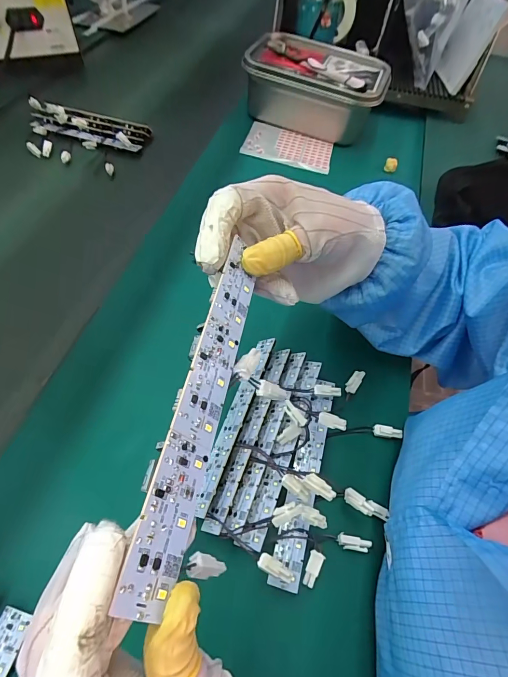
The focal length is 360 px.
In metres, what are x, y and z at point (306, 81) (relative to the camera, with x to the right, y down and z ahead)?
(0.083, -0.412, 0.608)

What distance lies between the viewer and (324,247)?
22.8cm

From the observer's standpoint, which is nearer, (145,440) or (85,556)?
(85,556)

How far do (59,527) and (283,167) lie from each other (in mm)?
604

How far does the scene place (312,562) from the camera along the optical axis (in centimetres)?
28.4

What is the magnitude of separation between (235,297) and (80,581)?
145mm

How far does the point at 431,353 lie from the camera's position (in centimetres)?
38.7

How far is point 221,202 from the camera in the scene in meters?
0.213

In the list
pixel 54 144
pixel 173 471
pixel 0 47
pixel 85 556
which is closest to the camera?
pixel 85 556

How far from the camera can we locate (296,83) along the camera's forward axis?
0.613 m

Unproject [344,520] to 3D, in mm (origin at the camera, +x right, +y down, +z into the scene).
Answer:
(78, 158, 309)

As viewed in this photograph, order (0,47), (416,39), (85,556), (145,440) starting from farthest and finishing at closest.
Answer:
(416,39), (0,47), (145,440), (85,556)

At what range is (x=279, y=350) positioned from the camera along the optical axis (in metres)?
0.399

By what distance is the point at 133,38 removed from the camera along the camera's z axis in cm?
85.2

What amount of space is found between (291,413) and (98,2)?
1.104 meters

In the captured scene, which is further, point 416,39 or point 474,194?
point 416,39

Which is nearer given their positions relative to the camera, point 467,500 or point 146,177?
point 467,500

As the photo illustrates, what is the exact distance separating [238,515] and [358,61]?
745mm

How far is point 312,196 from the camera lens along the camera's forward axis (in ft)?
0.772

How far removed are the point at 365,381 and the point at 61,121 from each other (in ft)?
2.001

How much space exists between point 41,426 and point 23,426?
0.016 m

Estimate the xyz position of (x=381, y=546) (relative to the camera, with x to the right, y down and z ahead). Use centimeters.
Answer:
(10.6, 17.4, 29.8)

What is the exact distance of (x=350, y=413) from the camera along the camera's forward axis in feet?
1.207
